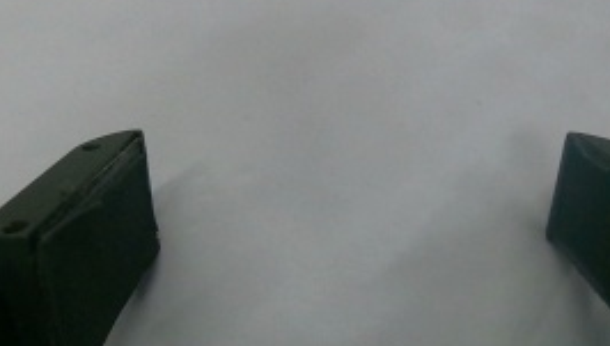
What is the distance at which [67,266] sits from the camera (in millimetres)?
66

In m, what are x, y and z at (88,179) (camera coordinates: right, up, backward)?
(-0.032, -0.001, -0.074)

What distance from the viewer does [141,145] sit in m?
0.087

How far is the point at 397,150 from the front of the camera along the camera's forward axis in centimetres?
11.1

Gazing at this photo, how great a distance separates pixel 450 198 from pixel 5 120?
101 mm

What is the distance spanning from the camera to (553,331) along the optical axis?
94 mm

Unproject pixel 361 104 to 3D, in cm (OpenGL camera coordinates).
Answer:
(1.3, 1.6, -11.5)

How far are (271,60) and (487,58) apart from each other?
0.053m

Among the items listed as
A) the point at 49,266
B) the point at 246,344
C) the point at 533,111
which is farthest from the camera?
the point at 533,111

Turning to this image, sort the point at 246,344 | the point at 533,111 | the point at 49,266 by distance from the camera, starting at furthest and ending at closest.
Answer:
the point at 533,111, the point at 246,344, the point at 49,266

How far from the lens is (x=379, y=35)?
123 mm

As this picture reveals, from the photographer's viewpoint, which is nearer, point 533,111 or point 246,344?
point 246,344

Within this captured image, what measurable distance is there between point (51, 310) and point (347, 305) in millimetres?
53

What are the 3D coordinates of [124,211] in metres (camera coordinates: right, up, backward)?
(-0.029, -0.006, -0.081)

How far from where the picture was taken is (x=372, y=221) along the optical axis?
0.104 meters

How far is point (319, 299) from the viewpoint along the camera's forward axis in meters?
0.097

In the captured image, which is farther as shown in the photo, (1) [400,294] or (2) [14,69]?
(2) [14,69]

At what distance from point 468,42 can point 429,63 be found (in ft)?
0.040

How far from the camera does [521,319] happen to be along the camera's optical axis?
0.313ft

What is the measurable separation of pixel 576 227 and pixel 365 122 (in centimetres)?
4.9

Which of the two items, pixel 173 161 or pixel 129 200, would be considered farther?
pixel 173 161

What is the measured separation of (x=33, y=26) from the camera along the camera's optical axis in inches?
4.91

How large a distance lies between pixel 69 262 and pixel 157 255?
1.36 inches
